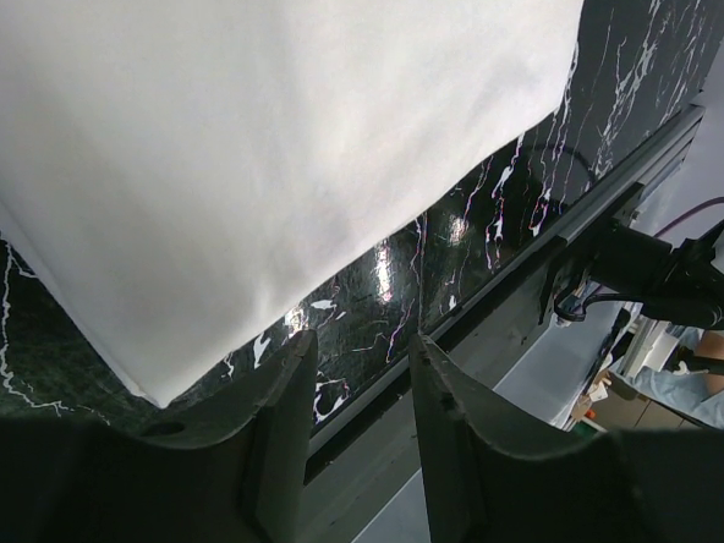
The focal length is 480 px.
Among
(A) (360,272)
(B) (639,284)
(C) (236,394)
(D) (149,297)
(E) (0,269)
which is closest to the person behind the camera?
(C) (236,394)

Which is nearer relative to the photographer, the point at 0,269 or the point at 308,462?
the point at 0,269

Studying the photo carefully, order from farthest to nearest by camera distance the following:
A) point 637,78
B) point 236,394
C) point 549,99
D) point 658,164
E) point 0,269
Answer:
point 658,164, point 637,78, point 549,99, point 0,269, point 236,394

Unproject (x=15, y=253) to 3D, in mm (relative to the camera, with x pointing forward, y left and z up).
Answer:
(113, 82, 4)

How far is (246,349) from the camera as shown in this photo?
186 millimetres

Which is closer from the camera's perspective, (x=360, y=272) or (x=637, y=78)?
(x=360, y=272)

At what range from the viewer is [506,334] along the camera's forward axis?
0.410 m

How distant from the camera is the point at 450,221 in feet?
0.848

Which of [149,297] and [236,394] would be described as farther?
[149,297]

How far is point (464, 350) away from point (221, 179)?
0.269 m

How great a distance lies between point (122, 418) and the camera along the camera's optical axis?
15.7 centimetres

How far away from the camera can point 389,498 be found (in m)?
0.380

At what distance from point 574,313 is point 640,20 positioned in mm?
245

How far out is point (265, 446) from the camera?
7.9cm

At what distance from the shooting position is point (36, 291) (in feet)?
0.393

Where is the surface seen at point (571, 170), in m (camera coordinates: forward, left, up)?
(0.358, -0.159, 0.076)

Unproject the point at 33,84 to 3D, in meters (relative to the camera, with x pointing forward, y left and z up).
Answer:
(0.096, 0.065, 0.037)

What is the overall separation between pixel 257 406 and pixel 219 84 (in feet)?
0.260

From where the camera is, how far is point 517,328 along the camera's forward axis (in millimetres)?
425

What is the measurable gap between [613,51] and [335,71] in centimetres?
26.5

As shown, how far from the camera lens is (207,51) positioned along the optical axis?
0.372 feet

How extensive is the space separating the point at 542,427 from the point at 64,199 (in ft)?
0.365

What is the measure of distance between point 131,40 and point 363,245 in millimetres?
106
